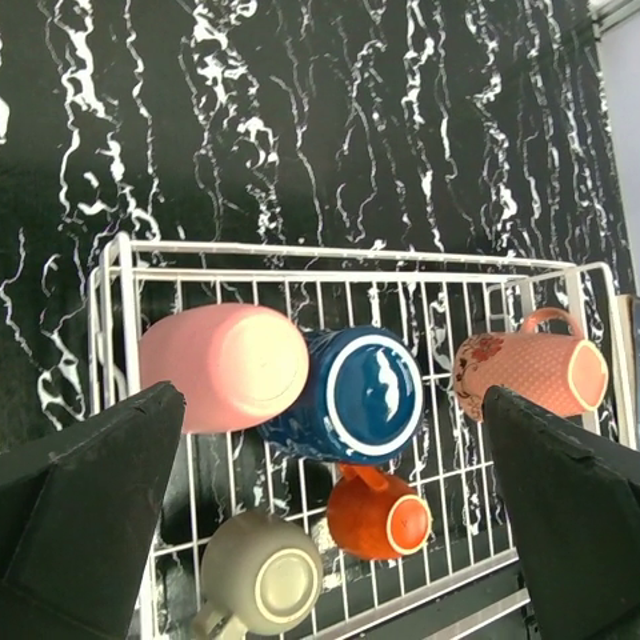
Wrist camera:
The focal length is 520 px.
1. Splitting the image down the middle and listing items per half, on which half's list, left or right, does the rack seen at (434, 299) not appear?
left
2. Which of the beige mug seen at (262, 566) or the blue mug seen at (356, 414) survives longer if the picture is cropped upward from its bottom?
the blue mug
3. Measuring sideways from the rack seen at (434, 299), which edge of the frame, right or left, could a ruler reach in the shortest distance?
right
